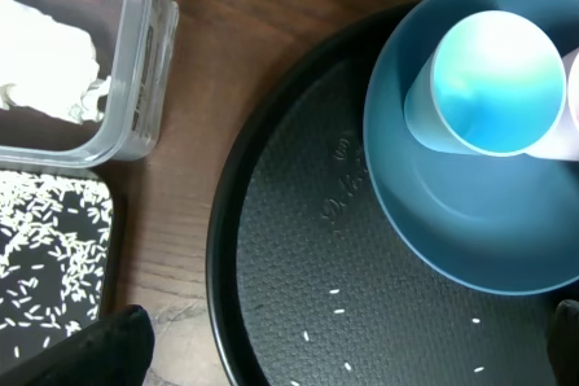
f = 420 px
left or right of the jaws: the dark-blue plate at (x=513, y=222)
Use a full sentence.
From the hand's current position, the dark-blue plate at (x=513, y=222) is to the right.
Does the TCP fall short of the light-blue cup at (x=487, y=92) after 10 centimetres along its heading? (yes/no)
Yes
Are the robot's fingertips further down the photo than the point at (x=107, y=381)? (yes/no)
No.
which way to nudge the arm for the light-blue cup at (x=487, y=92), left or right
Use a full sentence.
The lateral correction needed for the light-blue cup at (x=487, y=92) is to the right.
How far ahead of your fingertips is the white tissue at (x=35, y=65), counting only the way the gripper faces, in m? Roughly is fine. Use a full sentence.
In the gripper's forward direction, the gap from the tips to the white tissue at (x=35, y=65) measures 0.17 metres.
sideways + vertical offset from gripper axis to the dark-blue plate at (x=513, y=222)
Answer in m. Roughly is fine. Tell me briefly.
Move the gripper 0.12 metres right and 0.09 metres down.
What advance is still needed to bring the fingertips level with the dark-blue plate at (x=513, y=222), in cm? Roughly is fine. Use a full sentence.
The axial distance from the jaws to the dark-blue plate at (x=513, y=222) is 19 centimetres.
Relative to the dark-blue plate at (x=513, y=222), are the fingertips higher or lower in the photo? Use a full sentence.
In the photo, the fingertips appear lower than the dark-blue plate at (x=513, y=222).
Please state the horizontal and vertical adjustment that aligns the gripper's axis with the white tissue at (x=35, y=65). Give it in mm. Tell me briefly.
Shift 177 millimetres left and 26 millimetres up.
